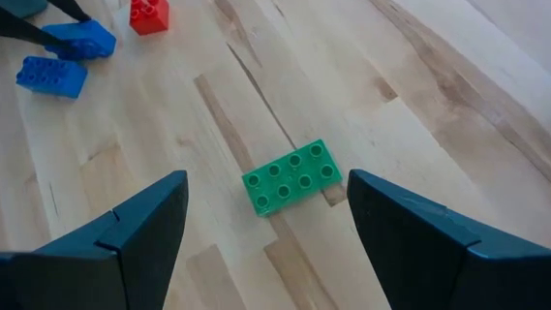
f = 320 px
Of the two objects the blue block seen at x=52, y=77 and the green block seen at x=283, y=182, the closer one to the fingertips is the green block.
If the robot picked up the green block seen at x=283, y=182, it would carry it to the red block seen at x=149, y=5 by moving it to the left in the frame.
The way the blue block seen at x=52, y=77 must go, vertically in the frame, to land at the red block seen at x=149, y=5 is up.
